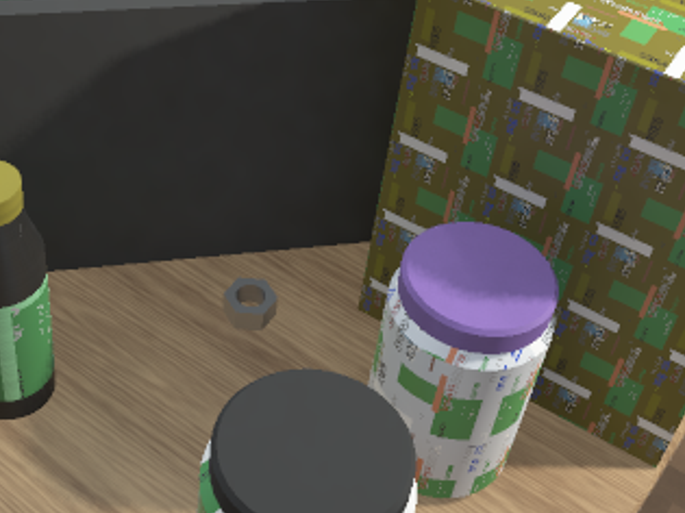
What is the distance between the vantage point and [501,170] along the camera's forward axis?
1.719 ft

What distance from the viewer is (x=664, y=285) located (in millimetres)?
514

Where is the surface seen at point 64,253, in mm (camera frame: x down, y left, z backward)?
(-2, 153, -619)

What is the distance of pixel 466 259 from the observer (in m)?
0.50

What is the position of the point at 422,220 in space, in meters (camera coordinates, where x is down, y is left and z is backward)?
(-0.018, -0.040, -0.568)

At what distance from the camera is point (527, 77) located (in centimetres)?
48.7

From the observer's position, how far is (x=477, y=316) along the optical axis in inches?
18.70

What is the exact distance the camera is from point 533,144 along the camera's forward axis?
0.51 meters

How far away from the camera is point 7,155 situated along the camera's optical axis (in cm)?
56.2

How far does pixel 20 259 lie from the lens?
0.49 meters

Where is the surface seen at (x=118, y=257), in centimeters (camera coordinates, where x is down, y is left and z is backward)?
(0.1, 12.6, -63.2)

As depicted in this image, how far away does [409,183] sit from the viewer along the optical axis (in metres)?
0.56
